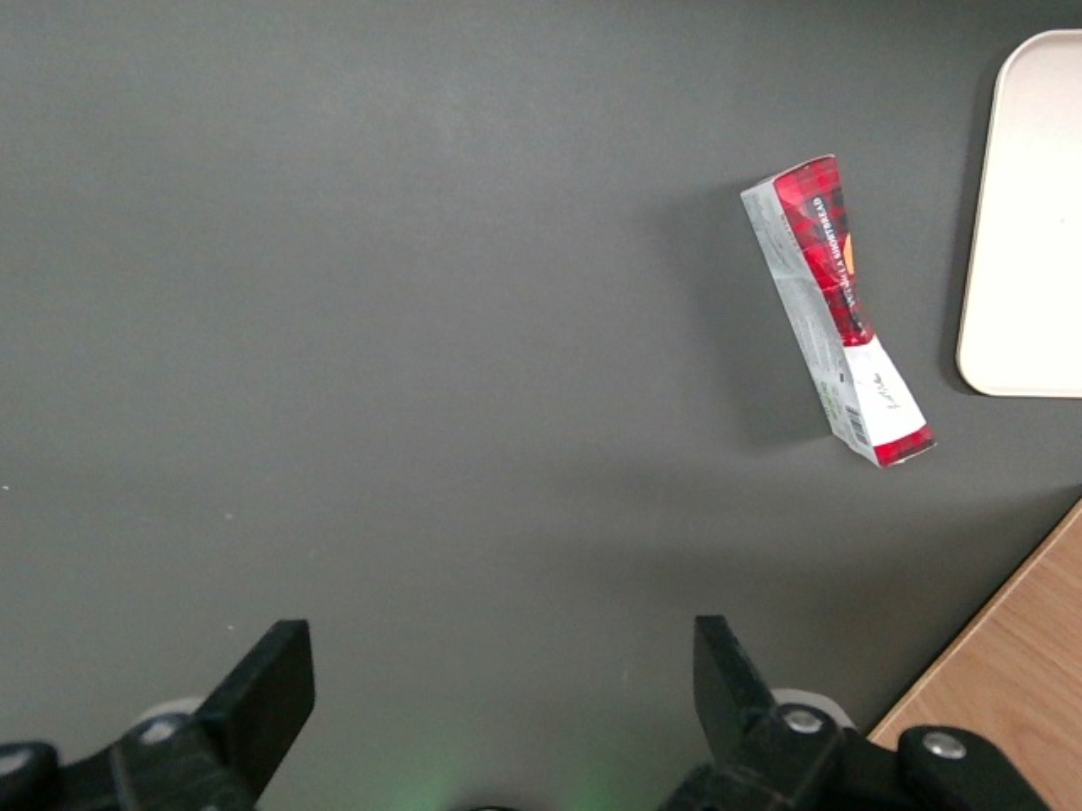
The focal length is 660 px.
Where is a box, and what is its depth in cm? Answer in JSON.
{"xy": [837, 310], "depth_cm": 42.4}
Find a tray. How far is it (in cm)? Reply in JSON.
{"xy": [1035, 220], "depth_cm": 50.1}
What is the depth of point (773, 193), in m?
0.423
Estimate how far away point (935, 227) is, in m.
0.508
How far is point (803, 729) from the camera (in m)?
0.101
